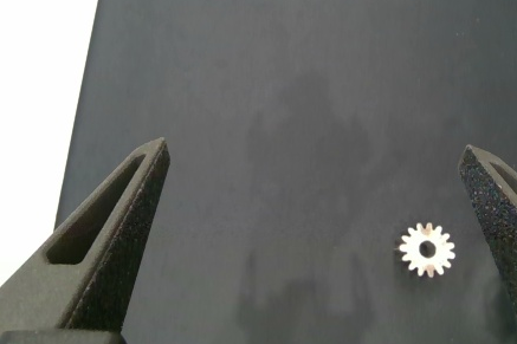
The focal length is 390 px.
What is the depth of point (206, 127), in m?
0.442
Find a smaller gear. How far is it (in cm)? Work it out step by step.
Position in the image: (426, 247)
Edge pixels: (408, 231), (444, 267)
Size in the image = √((444 - 408)² + (267 - 231)²) = 51 px
Physical size ≈ 4.9 cm
Depth = focal length × physical size / size in the image = 390 × 4.9 / 51 = 37.5 cm
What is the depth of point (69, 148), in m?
0.444
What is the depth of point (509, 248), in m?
0.098
